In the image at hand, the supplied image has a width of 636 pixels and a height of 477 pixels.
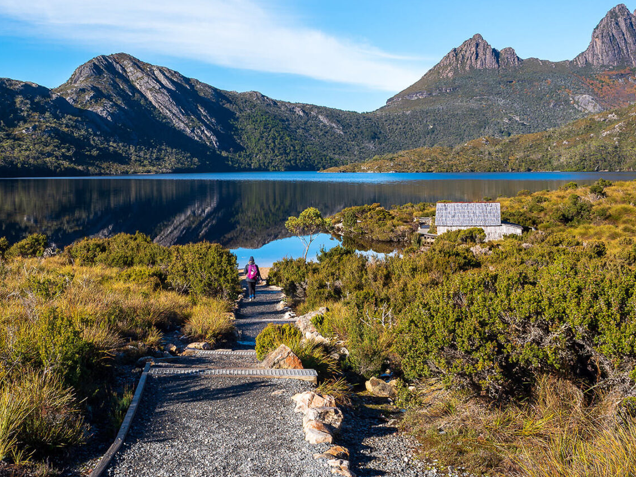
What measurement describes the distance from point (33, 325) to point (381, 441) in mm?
5130

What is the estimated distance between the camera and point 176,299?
1360 cm

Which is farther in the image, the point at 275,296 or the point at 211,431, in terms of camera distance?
the point at 275,296

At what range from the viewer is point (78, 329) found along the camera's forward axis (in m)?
7.02

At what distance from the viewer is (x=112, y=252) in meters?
21.6

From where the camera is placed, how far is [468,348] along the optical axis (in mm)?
5497

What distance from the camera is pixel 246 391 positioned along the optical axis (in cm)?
676

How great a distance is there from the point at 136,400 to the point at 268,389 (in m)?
1.90

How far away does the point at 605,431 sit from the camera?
3949mm

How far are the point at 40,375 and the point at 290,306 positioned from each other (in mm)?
12612

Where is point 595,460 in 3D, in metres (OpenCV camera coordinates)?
(2.05, 1.65, 3.48)

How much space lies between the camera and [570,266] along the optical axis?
602 cm

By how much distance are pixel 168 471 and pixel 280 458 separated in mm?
1122

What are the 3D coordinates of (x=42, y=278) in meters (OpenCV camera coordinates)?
(-7.18, 1.04, 11.56)

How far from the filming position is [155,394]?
6394mm

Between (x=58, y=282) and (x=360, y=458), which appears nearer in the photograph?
(x=360, y=458)

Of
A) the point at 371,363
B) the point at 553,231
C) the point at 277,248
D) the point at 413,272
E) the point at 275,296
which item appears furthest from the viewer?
the point at 277,248

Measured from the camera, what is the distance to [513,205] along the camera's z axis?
43755mm

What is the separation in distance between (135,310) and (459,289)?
7827 millimetres

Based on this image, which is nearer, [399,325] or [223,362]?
[399,325]

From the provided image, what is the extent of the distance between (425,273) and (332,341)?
4823 mm

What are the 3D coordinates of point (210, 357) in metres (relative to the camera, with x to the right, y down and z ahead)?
(-2.17, 2.39, 9.10)

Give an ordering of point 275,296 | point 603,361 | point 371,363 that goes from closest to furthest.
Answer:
point 603,361 → point 371,363 → point 275,296
